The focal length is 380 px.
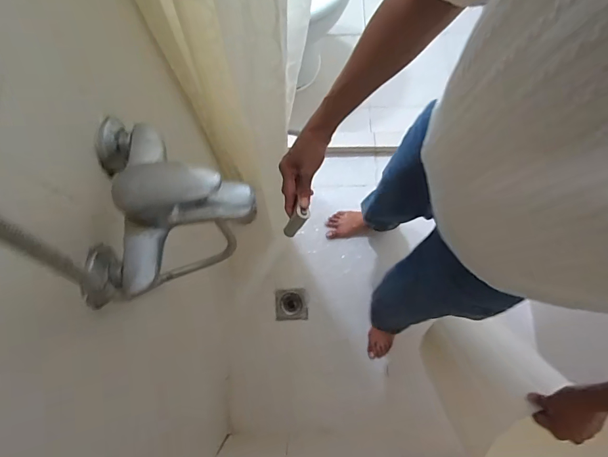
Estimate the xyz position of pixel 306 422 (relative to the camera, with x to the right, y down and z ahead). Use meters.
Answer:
(0.006, 0.542, 1.094)

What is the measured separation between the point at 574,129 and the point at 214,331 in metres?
1.068

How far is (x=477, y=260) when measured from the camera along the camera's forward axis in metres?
0.441

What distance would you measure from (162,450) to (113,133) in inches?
33.14

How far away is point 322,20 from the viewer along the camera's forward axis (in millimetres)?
1011

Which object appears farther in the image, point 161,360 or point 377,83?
point 161,360

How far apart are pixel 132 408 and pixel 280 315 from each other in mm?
469

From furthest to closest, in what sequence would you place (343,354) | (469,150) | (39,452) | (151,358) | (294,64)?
(343,354) > (151,358) > (39,452) > (294,64) > (469,150)

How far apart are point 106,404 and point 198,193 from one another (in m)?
0.858

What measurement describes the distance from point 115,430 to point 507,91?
1.067 meters

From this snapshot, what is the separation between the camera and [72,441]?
2.894ft

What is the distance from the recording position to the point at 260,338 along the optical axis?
118.6cm

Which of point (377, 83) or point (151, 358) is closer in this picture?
point (377, 83)

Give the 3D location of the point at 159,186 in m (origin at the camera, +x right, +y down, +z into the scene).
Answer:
(-0.132, -0.038, 0.347)

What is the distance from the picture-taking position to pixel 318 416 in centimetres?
110.8

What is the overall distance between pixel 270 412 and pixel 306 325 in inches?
10.71

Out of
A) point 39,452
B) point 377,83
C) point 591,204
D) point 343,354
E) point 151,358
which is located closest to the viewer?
point 591,204

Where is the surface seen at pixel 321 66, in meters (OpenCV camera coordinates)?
(0.065, -0.619, 1.453)

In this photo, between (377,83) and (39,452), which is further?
(39,452)

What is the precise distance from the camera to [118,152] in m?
0.428

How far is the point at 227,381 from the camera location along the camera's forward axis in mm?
1104

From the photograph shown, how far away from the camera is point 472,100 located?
1.001ft

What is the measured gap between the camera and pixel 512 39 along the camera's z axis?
24.7cm
